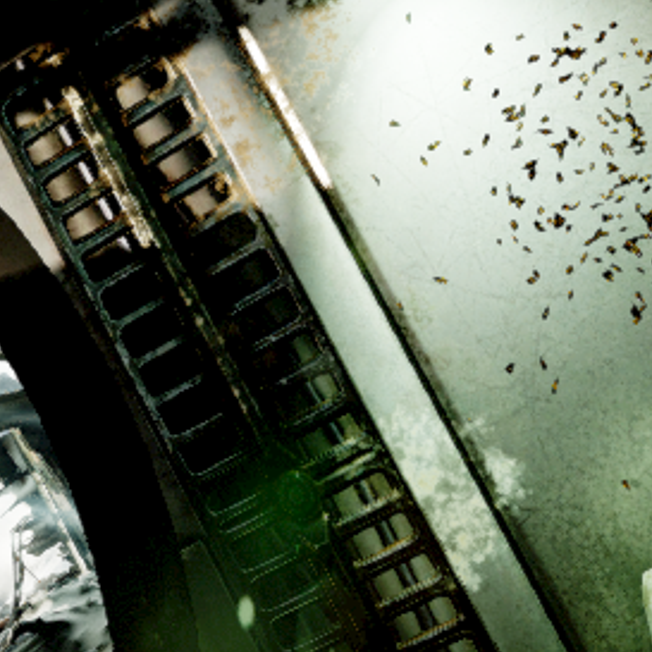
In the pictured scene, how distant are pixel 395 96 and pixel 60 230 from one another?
1.04 metres

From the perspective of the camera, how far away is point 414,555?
6.87 feet

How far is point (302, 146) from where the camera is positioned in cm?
210

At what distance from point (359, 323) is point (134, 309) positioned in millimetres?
660

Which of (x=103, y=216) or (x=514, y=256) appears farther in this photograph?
(x=103, y=216)

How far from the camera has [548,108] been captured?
196cm

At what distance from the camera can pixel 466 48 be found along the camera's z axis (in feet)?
6.55

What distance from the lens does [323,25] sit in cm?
207

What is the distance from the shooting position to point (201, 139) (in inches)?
84.8

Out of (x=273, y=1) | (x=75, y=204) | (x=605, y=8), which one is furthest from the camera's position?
(x=75, y=204)

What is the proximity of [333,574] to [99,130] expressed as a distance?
143cm

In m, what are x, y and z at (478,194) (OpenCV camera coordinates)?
(0.41, -0.35, 2.01)

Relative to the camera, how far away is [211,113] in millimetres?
2111

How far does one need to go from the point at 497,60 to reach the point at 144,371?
1301mm

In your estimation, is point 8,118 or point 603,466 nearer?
point 603,466

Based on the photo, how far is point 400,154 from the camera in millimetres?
2044

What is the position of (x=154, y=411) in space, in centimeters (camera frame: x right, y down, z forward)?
(-49, 24, 222)

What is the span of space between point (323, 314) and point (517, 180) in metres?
0.62

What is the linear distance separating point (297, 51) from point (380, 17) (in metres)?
0.24

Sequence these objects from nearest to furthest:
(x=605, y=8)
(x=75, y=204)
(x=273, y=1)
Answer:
(x=605, y=8) < (x=273, y=1) < (x=75, y=204)

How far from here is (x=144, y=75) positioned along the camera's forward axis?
7.14 ft

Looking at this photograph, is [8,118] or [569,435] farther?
[8,118]

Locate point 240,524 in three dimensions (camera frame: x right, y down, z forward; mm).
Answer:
(-243, 559, 2188)
